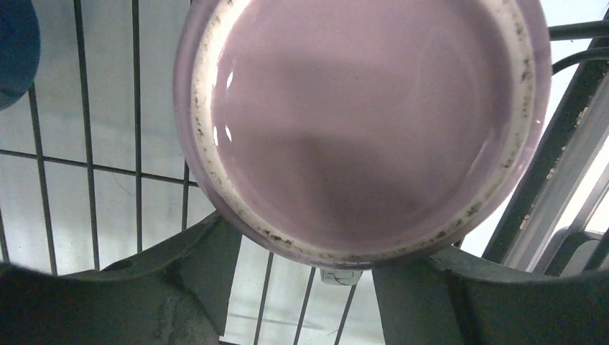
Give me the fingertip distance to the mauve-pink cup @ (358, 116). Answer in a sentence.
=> The gap between the jaw tips and the mauve-pink cup is about 8.1 centimetres.
